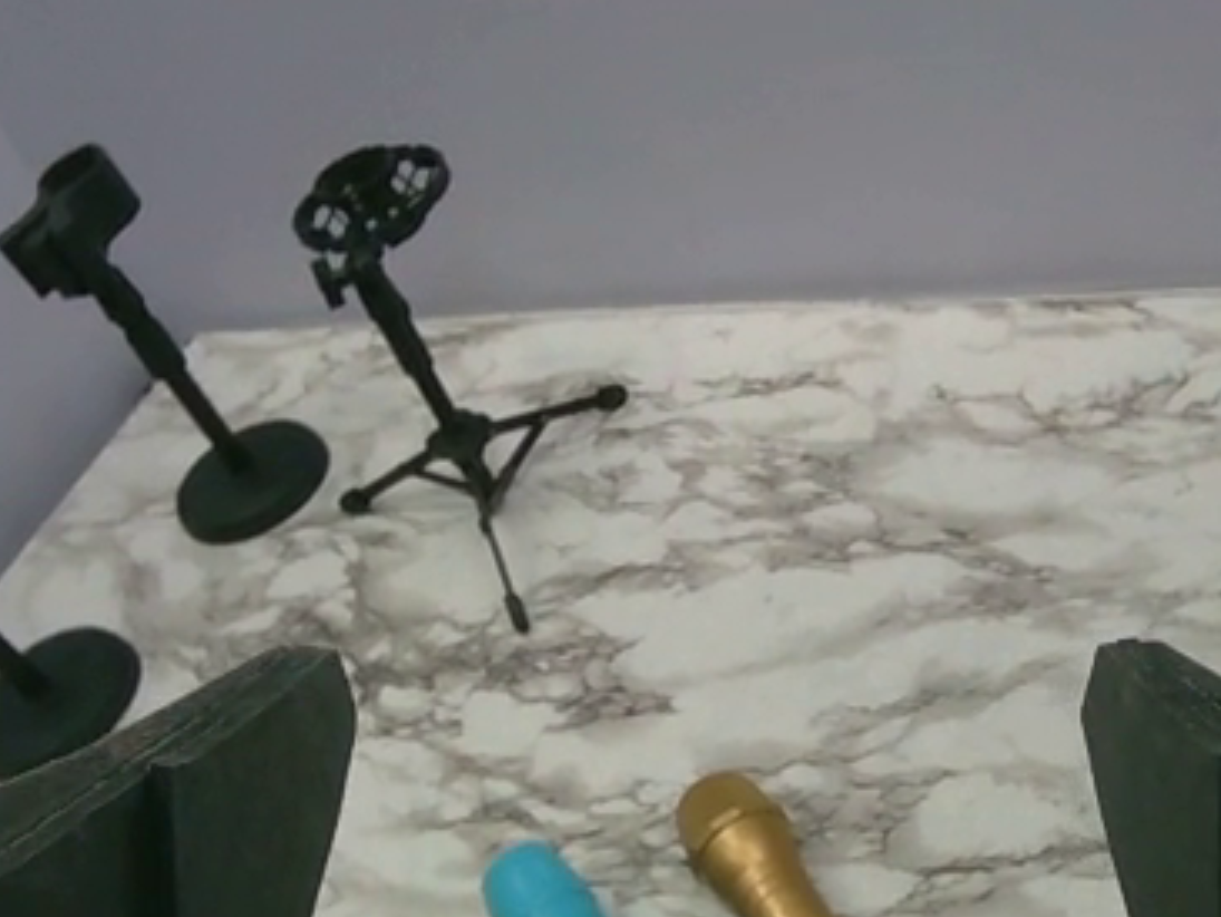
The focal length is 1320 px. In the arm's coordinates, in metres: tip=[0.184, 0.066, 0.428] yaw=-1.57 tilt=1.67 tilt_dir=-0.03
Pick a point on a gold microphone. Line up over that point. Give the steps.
Gold microphone: pixel (734, 828)
Where the gripper would land: below the image
Offset right in the image ≈ -0.104 m
Offset up in the image ≈ 0.221 m
Image right, in the arm's axes = (cos(yaw), sin(yaw)) = (cos(-1.57), sin(-1.57)) = (0.001, -1.000)
Image up, in the arm's axes = (-sin(yaw), cos(yaw)) = (1.000, 0.001)
Move = offset right · image right + offset up · image up = -0.104 · (0.001, -1.000) + 0.221 · (1.000, 0.001) = (0.221, 0.104) m
Goal = tip + move = (0.184, 0.066) + (0.221, 0.104) = (0.405, 0.170) m
Distance to move = √(0.221² + 0.104²) = 0.244 m
Lined up already (within 0.02 m)? 0.244 ≥ 0.02, so no
